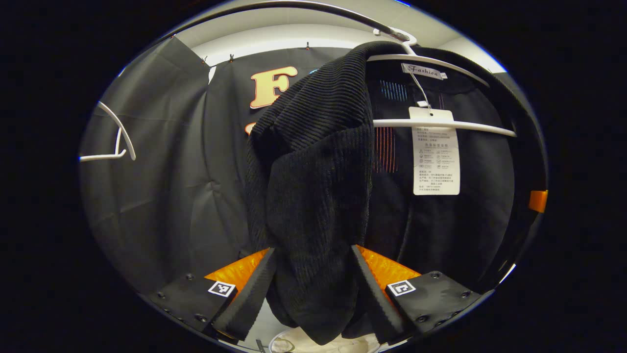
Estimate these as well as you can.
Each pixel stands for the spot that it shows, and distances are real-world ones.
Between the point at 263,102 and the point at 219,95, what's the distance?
0.378 m

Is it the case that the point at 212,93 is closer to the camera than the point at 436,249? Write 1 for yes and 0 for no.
0

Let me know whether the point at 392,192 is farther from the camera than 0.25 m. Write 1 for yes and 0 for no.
0

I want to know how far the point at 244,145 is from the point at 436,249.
0.970 m

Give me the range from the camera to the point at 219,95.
0.810 m

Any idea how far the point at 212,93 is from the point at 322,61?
0.817 m

